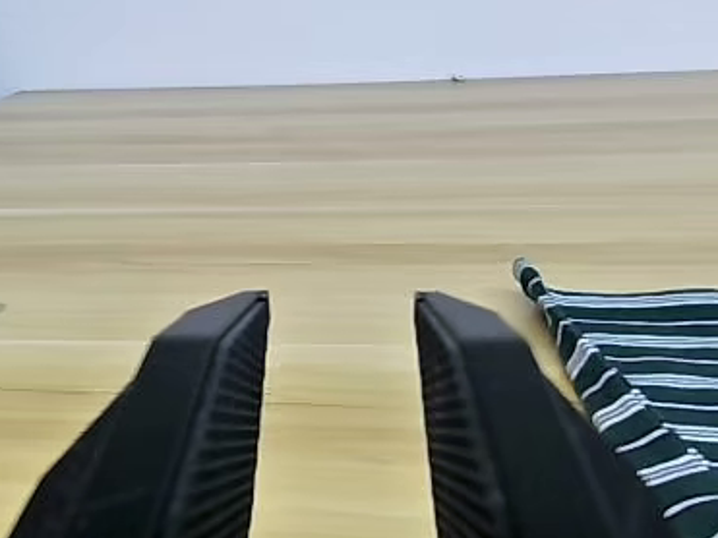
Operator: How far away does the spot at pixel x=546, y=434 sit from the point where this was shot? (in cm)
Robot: 6.5 centimeters
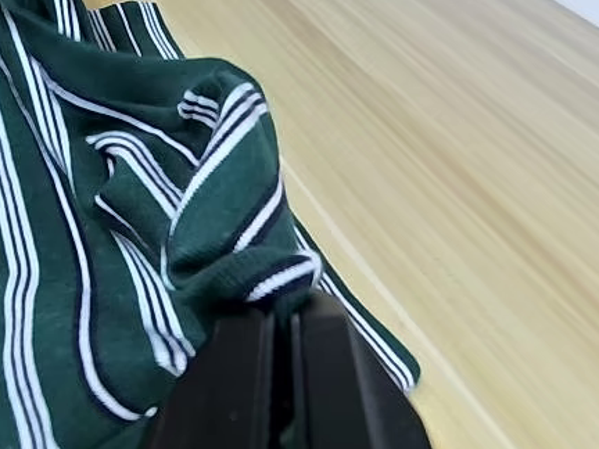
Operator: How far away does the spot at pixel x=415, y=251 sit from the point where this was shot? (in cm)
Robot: 23.0 centimeters
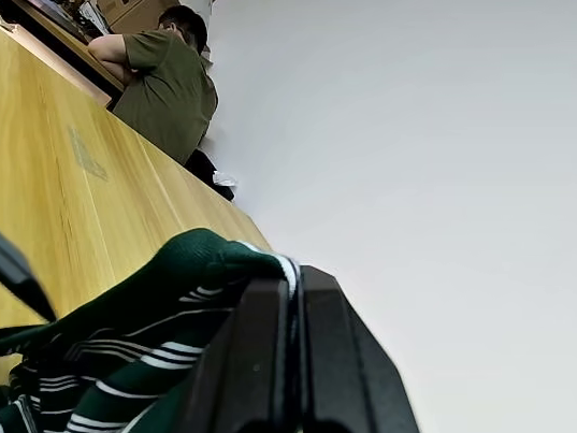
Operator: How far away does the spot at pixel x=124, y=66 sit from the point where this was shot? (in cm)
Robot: 117.8 centimeters
